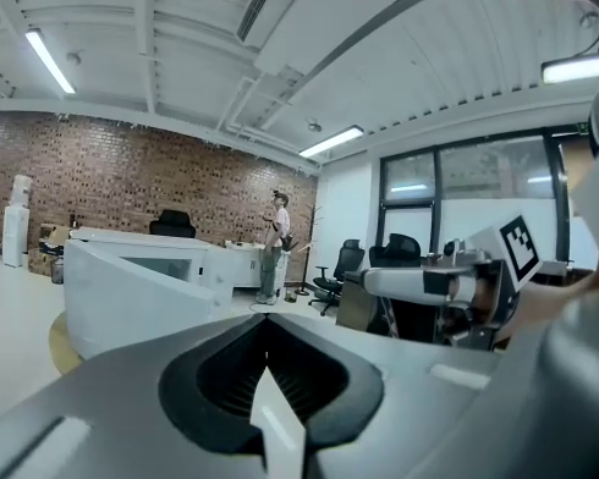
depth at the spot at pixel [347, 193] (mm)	3383
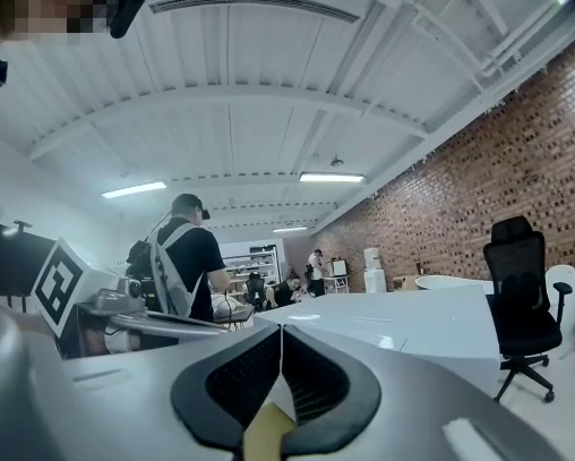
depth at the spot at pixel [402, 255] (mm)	2767
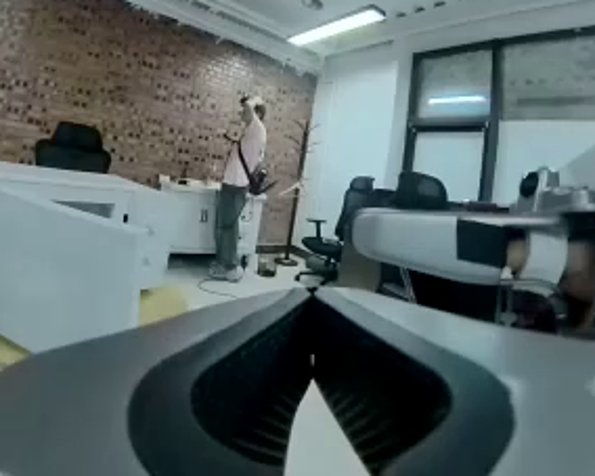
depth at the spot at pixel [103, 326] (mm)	461
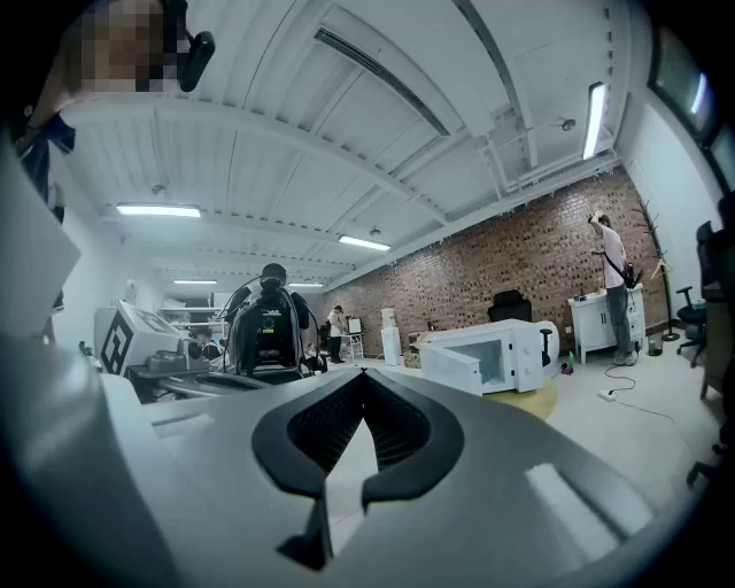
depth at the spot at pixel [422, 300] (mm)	3645
